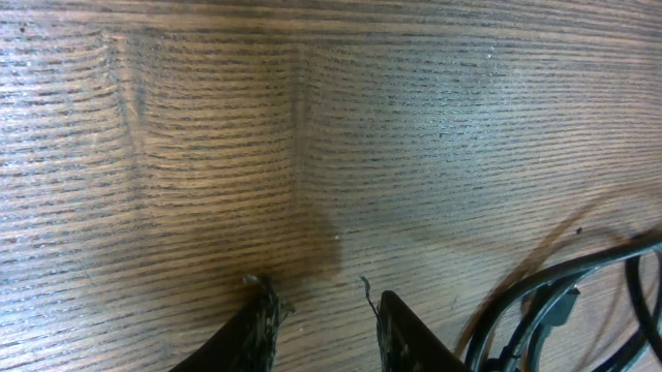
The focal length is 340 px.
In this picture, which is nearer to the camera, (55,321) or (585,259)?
(55,321)

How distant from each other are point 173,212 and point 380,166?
0.06 metres

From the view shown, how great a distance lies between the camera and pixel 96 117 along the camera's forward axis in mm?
66

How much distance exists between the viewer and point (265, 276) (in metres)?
0.09

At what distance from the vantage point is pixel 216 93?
0.07m

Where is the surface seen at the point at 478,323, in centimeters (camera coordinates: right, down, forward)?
(6.5, 6.1, 14.7)

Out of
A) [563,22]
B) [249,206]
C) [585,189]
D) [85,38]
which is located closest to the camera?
[85,38]

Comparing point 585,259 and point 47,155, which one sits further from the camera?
point 585,259

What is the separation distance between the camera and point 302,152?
0.09 meters

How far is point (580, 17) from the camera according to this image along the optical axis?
0.11m

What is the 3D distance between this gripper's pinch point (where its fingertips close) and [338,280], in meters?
0.01

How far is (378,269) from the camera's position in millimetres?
111

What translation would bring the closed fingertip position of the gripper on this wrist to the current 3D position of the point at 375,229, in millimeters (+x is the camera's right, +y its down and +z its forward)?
(15, -20, 10)

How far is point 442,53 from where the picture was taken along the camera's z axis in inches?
3.68

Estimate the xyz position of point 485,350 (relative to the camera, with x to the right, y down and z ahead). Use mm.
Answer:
(71, 76, 155)

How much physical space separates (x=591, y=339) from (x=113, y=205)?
25.8cm

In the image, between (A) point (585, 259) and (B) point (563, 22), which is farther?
(A) point (585, 259)

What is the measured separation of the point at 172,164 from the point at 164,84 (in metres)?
0.02

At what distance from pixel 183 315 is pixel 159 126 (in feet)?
0.16

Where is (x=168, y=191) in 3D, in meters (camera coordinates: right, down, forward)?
(-0.037, 0.001, 0.076)

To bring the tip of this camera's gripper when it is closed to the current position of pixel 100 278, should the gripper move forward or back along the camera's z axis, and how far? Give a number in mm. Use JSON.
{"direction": "back", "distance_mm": 19}

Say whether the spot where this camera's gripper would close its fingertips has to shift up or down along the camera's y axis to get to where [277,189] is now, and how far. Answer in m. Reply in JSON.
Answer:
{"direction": "up", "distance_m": 0.033}

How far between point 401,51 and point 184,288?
84mm

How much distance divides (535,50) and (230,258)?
0.372ft

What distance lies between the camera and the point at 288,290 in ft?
0.33

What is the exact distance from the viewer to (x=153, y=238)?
0.258 feet

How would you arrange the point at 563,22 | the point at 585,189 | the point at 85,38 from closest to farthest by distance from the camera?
the point at 85,38 → the point at 563,22 → the point at 585,189
